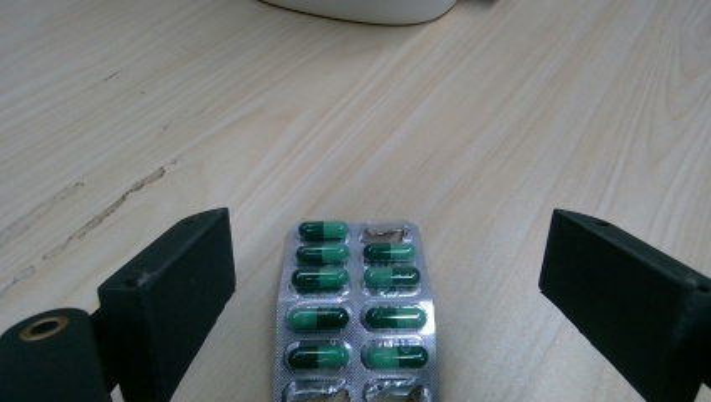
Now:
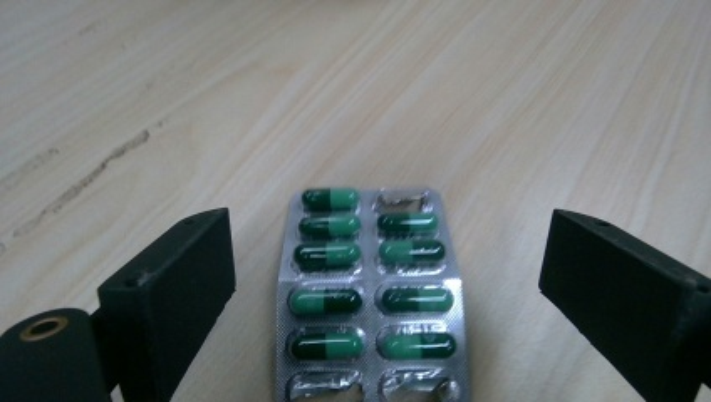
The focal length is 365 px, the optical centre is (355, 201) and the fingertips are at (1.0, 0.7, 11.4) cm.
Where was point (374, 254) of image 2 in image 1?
[360, 279]
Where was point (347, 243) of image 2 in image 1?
[337, 269]
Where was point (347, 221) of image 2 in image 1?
[338, 250]
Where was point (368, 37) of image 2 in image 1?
[358, 89]
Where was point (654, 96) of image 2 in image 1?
[602, 144]
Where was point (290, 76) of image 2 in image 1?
[290, 121]
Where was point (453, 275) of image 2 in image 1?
[426, 297]
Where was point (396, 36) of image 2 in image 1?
[383, 88]
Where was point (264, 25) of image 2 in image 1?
[267, 77]
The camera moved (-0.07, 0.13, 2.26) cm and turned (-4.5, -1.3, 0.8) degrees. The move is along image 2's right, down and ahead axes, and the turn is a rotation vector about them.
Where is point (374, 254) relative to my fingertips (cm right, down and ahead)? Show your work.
Match in image 1: (360, 279)
Lens distortion: small
Without the rotation = (360, 279) rotated by (4.5, 1.3, -0.8) degrees = (369, 249)
Disparity in x = 369 − 374 = -5 px, too small to triangulate
Depth by eye ≈ 12.6 cm
Right of the camera = (x − centre x) × depth ÷ focal length = (374 − 355) × 12.6 ÷ 365 = 0.7 cm
Down from the camera = (y − centre y) × depth ÷ focal length = (254 − 201) × 12.6 ÷ 365 = 1.8 cm
From the fingertips = (right, down, depth) − fingertips = (0.7, 1.8, 12.6) − (1.0, 0.7, 11.4) = (-0.3, 1.1, 1.2) cm
Between the fingers? maybe
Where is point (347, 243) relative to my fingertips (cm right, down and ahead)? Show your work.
Match in image 1: (337, 269)
Lens distortion: small
Without the rotation = (337, 269) rotated by (4.5, 1.3, -0.8) degrees = (346, 240)
Disparity in y = 240 − 243 = -3 px, too small to triangulate
Depth by eye ≈ 12.5 cm
Right of the camera = (x − centre x) × depth ÷ focal length = (347 − 355) × 12.5 ÷ 365 = -0.3 cm
Down from the camera = (y − centre y) × depth ÷ focal length = (243 − 201) × 12.5 ÷ 365 = 1.4 cm
From the fingertips = (right, down, depth) − fingertips = (-0.3, 1.4, 12.5) − (1.0, 0.7, 11.4) = (-1.3, 0.7, 1.1) cm
Between the fingers? maybe
